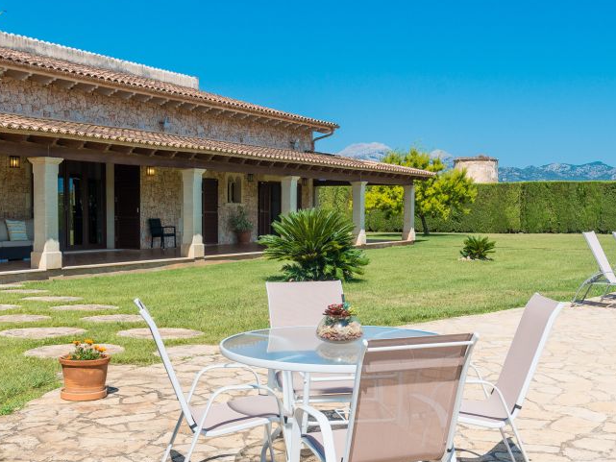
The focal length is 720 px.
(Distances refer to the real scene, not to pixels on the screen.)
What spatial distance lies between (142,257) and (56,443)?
13538 mm

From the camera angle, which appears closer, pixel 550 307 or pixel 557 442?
pixel 550 307

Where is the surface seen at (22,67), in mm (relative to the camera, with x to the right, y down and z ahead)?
(-6770, -3865, 17085)

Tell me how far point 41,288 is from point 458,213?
2693 centimetres

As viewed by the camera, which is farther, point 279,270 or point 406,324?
point 279,270

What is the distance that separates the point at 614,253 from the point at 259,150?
1102cm

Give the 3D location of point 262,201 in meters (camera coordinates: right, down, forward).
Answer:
(-1.65, -1.07, 26.28)

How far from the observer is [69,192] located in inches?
795

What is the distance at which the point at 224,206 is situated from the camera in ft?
79.3

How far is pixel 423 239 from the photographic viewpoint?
99.1 ft

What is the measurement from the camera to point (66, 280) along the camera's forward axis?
14.3 m

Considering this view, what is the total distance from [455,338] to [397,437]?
49 cm

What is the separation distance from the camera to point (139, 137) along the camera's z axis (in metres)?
16.8

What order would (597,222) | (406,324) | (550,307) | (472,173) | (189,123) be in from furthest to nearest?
(472,173) → (597,222) → (189,123) → (406,324) → (550,307)

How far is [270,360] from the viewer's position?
3669mm

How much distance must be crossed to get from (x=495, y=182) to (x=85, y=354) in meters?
34.3

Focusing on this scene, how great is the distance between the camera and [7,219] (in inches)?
680

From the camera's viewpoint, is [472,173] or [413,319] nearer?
[413,319]

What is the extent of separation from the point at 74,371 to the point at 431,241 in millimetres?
23965

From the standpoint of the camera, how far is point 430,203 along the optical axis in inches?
1286

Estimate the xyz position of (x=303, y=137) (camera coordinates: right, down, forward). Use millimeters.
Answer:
(-198, -3628, 28317)

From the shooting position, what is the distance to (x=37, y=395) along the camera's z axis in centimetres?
596

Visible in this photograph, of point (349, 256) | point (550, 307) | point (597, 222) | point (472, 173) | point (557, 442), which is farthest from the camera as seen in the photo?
point (472, 173)
